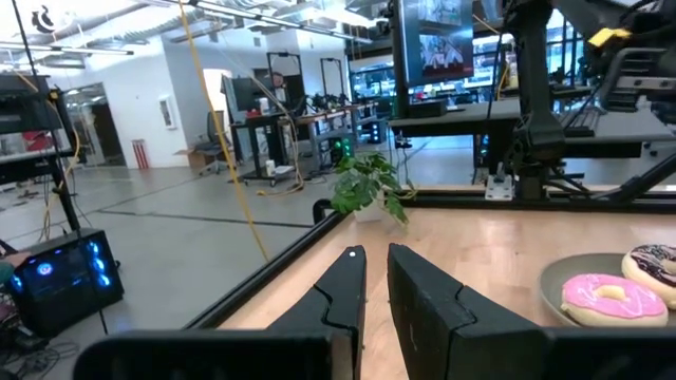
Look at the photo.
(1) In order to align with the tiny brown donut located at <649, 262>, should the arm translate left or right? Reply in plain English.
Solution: Relative to the gripper, the tiny brown donut located at <649, 262> is on the right.
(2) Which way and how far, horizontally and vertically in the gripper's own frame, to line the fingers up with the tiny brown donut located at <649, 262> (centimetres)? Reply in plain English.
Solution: To center the tiny brown donut located at <649, 262> on the tool axis, the gripper moves 32.6 centimetres right and 14.2 centimetres down.
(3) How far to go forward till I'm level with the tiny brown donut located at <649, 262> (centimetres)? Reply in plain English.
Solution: The approach depth from the fingertips to the tiny brown donut located at <649, 262> is about 22.6 centimetres.
